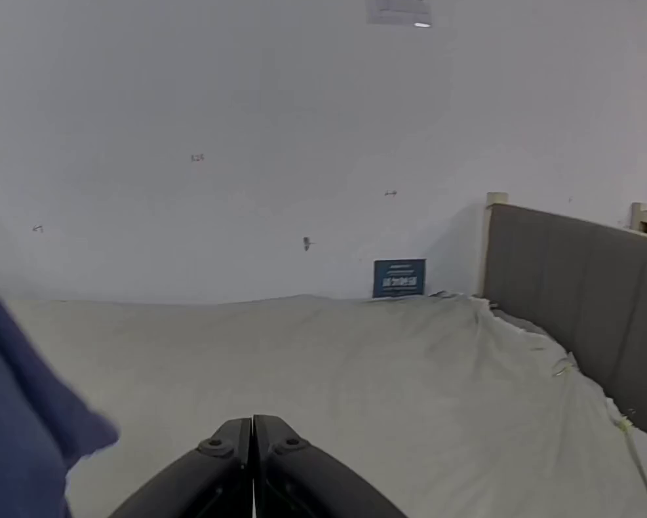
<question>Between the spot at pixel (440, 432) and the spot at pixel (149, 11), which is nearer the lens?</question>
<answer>The spot at pixel (440, 432).</answer>
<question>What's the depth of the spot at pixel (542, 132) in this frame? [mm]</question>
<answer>1184mm.</answer>
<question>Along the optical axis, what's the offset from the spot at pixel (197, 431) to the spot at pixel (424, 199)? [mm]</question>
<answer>673mm.</answer>
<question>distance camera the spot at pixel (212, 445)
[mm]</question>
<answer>86mm.</answer>
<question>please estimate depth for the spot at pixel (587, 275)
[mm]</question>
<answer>664mm.</answer>
